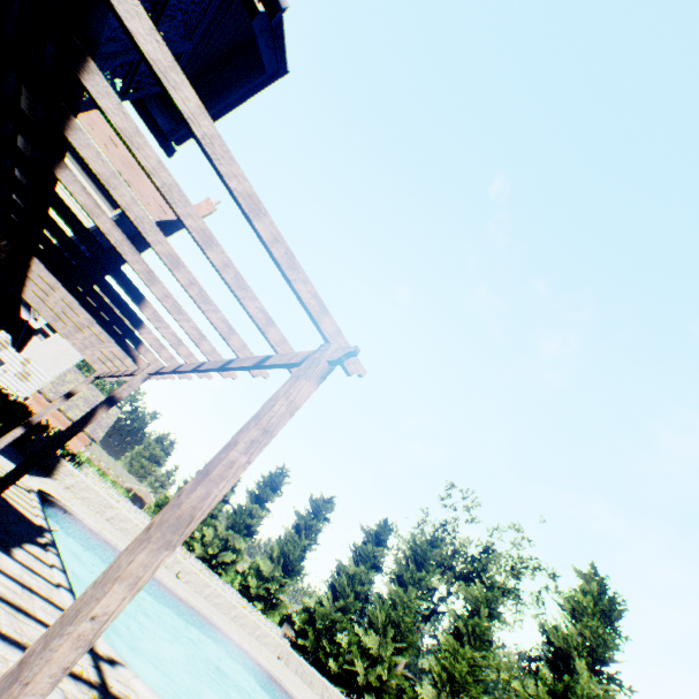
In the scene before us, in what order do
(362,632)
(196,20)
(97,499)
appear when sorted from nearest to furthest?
(196,20) → (97,499) → (362,632)

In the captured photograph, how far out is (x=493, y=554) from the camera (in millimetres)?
33854

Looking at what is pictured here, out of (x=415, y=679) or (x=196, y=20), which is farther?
(x=415, y=679)

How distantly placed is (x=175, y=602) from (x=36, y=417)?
37.0 feet

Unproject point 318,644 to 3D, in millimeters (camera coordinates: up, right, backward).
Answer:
(-21369, -2260, -26306)

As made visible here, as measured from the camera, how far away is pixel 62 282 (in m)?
6.32

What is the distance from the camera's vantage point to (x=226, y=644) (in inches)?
650

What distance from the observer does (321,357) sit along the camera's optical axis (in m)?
2.82

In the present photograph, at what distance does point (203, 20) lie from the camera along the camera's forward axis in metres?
4.55

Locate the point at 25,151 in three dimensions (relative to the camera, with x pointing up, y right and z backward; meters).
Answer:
(2.27, -3.72, -4.31)

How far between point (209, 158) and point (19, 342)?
16977 millimetres

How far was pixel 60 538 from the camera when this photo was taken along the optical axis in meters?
13.2

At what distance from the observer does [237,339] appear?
413 centimetres

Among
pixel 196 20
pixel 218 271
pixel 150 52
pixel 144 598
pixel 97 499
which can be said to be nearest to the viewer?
pixel 150 52

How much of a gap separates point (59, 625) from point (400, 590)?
27795 mm

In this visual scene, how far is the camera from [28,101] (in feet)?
11.8

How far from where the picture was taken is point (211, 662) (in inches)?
632

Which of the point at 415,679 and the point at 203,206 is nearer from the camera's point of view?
the point at 203,206

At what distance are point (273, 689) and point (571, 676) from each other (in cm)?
1558

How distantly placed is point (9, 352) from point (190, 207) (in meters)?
27.5

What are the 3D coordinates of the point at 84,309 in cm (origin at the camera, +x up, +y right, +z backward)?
(70, -465, -653)

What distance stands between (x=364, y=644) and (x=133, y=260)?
28.0m

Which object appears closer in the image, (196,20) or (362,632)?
(196,20)
